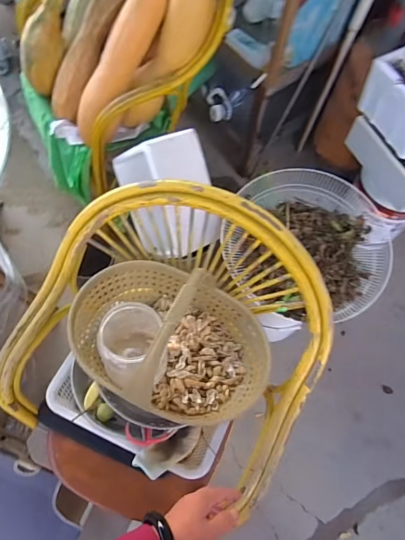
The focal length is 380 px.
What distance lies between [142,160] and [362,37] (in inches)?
35.32

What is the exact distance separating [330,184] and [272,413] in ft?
2.52

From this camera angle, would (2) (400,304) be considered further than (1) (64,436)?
Yes

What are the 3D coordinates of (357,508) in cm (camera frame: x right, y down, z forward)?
(51.1, 78.8, 117.9)

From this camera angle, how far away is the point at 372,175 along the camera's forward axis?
143.1cm

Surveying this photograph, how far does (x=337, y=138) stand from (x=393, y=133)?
454 millimetres

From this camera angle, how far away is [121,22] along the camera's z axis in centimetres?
121.4

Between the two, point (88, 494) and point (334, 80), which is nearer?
point (88, 494)

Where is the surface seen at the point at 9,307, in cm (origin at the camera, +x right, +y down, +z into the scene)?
(-66.8, 13.8, 127.9)

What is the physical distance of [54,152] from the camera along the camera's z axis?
140.3cm

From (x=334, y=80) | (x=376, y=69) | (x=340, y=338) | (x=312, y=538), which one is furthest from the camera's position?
(x=334, y=80)

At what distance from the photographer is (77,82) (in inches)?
53.34

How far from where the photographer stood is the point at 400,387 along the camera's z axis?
4.555ft

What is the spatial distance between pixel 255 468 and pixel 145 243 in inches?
33.92

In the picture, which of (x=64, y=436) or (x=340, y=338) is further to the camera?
(x=340, y=338)

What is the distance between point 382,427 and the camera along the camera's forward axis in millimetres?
1315

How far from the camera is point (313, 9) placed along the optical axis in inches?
52.54

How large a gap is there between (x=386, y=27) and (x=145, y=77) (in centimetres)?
79.8

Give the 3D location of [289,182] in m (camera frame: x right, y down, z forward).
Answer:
(0.258, -0.248, 1.268)

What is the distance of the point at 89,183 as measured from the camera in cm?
139.5

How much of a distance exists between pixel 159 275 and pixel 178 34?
0.71 metres

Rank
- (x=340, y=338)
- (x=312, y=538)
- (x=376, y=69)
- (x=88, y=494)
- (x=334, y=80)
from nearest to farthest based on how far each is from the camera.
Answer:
(x=88, y=494) → (x=312, y=538) → (x=376, y=69) → (x=340, y=338) → (x=334, y=80)

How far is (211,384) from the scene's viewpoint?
31.78 inches
